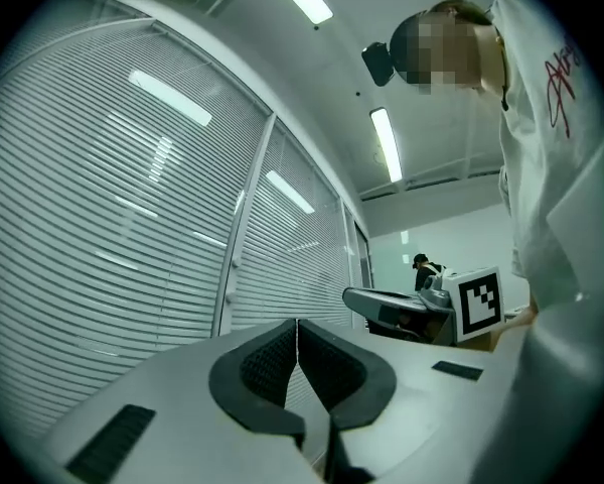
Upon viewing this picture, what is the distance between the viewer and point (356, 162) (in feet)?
8.998

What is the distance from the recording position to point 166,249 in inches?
12.72

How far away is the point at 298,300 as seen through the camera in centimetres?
69.7

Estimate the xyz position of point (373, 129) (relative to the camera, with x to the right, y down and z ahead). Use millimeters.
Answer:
(1228, -1906, 2128)

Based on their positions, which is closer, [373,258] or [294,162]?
[294,162]

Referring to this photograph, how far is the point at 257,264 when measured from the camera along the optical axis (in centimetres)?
55.5

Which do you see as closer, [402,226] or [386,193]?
[402,226]

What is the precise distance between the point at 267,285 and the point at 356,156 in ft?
9.809

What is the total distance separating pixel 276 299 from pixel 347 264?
3.269 feet

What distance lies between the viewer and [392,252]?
8.374ft

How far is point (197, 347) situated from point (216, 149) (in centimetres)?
69.2

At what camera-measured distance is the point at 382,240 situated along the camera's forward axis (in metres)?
2.762

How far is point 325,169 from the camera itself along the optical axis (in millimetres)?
1576

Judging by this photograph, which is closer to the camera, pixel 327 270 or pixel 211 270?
pixel 211 270

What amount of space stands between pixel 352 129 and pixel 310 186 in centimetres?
193.7

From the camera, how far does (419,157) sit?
242.5 centimetres

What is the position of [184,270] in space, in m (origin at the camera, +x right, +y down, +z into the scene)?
(-0.326, 0.079, 0.353)

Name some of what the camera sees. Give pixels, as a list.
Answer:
- person (424, 268)
